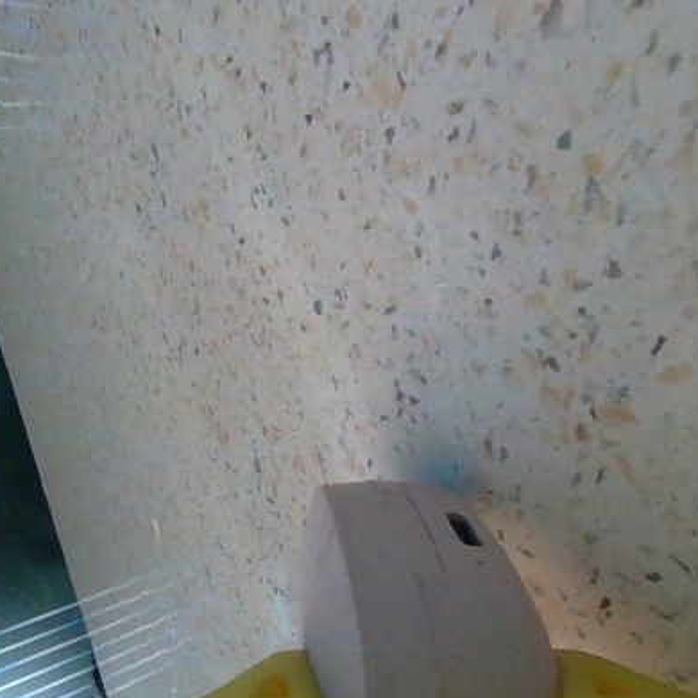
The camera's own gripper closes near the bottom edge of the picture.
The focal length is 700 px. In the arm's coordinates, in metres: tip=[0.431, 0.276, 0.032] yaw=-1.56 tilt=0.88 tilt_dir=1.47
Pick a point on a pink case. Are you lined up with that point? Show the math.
Pink case: pixel (425, 680)
Spot straight below the gripper: (556, 631)
Error right in the picture: about 0.009 m (as if seen from straight overhead; perspective puts the point's pixel left of the landing spot)
Error up in the picture: about 0.014 m (as if seen from straight overhead; perspective puts the point's pixel below the landing spot)
Picture right, in the arm's axes = (cos(yaw), sin(yaw)) = (cos(-1.56), sin(-1.56)) = (0.011, -1.000)
Picture up, in the arm's axes = (-sin(yaw), cos(yaw)) = (1.000, 0.011)
Move = error right * picture right + error up * picture up = 0.009 * (0.011, -1.000) + 0.014 * (1.000, 0.011) = (0.014, -0.009) m
Goal = tip + move = (0.431, 0.276) + (0.014, -0.009) = (0.445, 0.267) m
Distance to move = sqrt(0.014^2 + (-0.009)^2) = 0.017 m
Lined up (within 0.02 m)? 0.017 < 0.02, so yes
